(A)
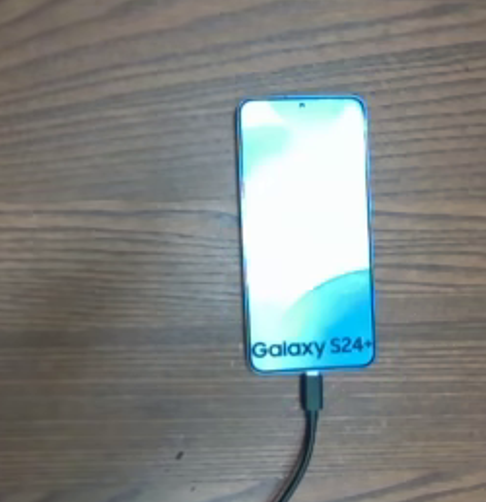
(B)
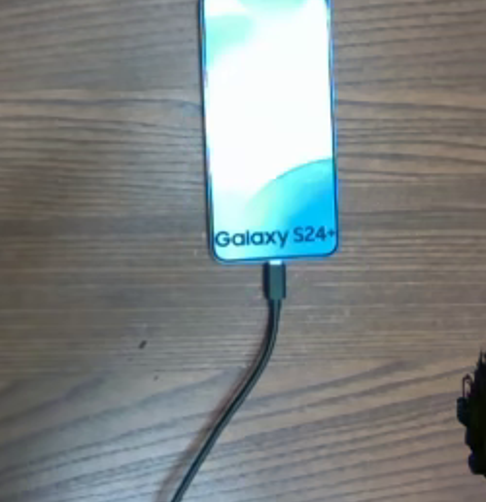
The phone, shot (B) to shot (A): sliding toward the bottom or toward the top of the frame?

toward the bottom

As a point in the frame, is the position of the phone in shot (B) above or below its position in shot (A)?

above

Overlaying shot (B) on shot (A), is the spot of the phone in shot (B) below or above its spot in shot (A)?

above

